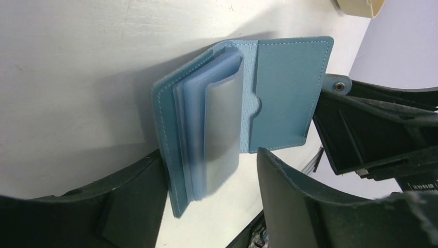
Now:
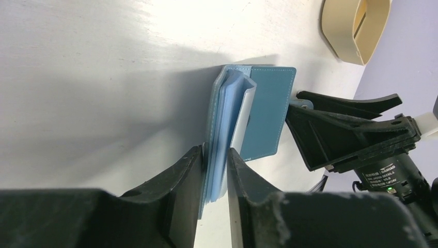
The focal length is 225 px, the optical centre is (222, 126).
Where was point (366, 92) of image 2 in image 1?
[369, 52]
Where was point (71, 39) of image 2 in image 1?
out of view
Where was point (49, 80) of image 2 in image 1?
out of view
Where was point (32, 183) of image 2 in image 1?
out of view
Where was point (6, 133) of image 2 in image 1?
out of view
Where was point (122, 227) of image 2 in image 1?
on the gripper
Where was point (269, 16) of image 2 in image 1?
out of view
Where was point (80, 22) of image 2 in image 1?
out of view
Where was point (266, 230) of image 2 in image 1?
on the gripper
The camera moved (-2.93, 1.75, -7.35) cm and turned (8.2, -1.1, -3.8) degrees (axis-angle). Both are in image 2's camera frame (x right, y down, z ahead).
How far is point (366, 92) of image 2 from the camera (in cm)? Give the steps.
Match in image 1: (369, 52)
Lens distortion: small
Without the rotation = (369, 52) rotated by (-8.2, 1.1, 3.8) degrees = (374, 95)
Shift in x = 374 - 366 = 8 px, too small to triangulate
Estimated depth ~ 62.1 cm
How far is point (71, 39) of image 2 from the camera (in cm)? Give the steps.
Match in image 1: out of view, so can't triangulate
Estimated depth ~ 10.7 cm
